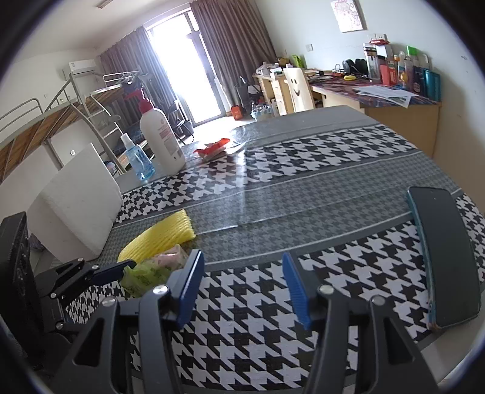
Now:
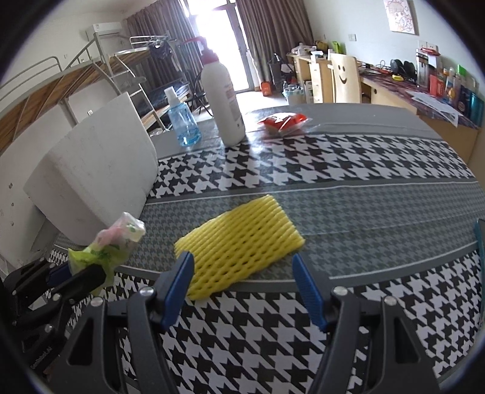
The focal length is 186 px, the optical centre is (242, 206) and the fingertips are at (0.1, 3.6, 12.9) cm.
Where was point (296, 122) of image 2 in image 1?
[219, 146]
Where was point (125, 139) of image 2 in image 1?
[93, 180]
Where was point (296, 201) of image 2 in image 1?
[204, 209]
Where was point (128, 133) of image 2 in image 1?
[96, 175]
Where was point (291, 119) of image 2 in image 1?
[215, 144]
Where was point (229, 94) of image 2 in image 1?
[163, 134]
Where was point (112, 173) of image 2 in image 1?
[84, 205]
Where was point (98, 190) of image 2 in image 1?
[75, 217]
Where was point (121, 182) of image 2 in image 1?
[92, 211]
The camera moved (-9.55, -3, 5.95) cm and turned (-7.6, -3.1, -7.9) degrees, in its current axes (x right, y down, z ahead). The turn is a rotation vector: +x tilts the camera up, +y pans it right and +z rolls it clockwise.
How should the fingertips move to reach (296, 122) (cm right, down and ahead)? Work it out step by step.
Match in image 1: (219, 146)
Lens distortion: too large to triangulate
Depth by eye ≈ 27.8 cm
Right of the camera ≈ 9.0 cm
Down from the camera ≈ -13.9 cm
Offset = (right, down, depth) - fingertips = (9.0, -13.9, 27.8) - (0.1, 3.6, 12.9) = (8.9, -17.5, 14.9) cm
Between the fingers? no
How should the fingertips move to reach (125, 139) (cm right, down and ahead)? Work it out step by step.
Match in image 1: (93, 180)
Lens distortion: too large to triangulate
Depth by eye ≈ 21.9 cm
Right of the camera ≈ -17.0 cm
Down from the camera ≈ -9.8 cm
Offset = (right, down, depth) - fingertips = (-17.0, -9.8, 21.9) - (0.1, 3.6, 12.9) = (-17.1, -13.4, 9.0) cm
Between the fingers? no
